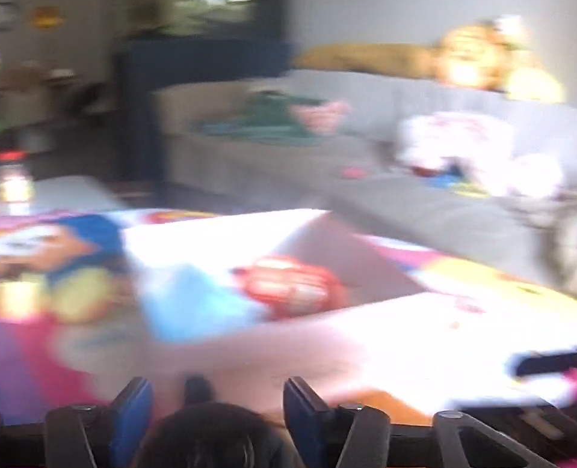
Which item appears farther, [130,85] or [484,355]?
[130,85]

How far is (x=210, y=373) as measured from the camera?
0.245 meters

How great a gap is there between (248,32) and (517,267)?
220.8 cm

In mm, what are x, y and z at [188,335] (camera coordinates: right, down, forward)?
(-65, 67, 286)

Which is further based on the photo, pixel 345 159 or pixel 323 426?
pixel 345 159

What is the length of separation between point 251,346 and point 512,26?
1624 mm

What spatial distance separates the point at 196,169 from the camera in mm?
1835

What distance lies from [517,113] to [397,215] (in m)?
0.658

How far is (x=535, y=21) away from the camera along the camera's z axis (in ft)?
4.240

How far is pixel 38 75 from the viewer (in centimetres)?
325.7

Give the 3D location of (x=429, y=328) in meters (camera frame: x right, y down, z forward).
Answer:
(0.103, 0.065, 0.306)

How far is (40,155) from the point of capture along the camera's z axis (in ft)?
11.847

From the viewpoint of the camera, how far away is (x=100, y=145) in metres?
3.561

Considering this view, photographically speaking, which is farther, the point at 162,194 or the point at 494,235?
the point at 162,194

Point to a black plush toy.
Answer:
[213, 458]

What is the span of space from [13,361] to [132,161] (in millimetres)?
2040

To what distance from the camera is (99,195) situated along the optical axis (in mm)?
1160

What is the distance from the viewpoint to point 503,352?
345 millimetres
